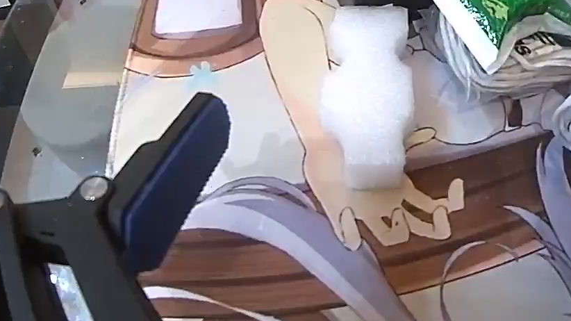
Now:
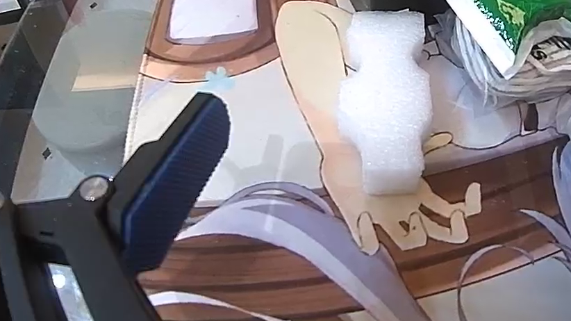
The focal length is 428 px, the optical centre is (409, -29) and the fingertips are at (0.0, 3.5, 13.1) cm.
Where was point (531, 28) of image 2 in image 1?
[515, 23]
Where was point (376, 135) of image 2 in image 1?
[359, 129]
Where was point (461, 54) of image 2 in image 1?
[445, 49]
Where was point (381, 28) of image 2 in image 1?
[364, 22]
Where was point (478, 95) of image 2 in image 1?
[461, 90]
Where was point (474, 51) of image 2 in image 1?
[457, 46]
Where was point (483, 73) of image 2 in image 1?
[466, 68]
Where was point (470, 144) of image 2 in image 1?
[453, 140]
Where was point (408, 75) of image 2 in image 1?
[391, 70]
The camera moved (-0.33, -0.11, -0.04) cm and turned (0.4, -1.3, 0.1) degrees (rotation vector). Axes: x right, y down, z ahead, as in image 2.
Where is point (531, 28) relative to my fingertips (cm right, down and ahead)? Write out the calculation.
In image 1: (515, 23)
Lens distortion: small
Corrected for the turn = (515, 23) rotated by (-0.4, 1.3, -0.1) degrees = (526, 26)
Shift in x = 526 − 531 = -5 px, too small to triangulate
Depth by eye ≈ 18.6 cm
Right of the camera ≈ 5.5 cm
Down from the camera ≈ 2.6 cm
Offset = (right, down, depth) − fingertips = (5.5, 2.6, 18.6) − (0.0, 3.5, 13.1) = (5.5, -0.9, 5.5) cm
Between the fingers? no
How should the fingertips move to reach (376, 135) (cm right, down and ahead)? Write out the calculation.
In image 1: (359, 129)
Lens distortion: small
Corrected for the turn = (359, 129) rotated by (-0.4, 1.3, -0.1) degrees = (369, 132)
Shift in x = 369 − 376 = -7 px, too small to triangulate
Depth by eye ≈ 15.5 cm
Right of the camera ≈ -1.3 cm
Down from the camera ≈ 6.3 cm
Offset = (right, down, depth) − fingertips = (-1.3, 6.3, 15.5) − (0.0, 3.5, 13.1) = (-1.3, 2.8, 2.4) cm
Between the fingers? no
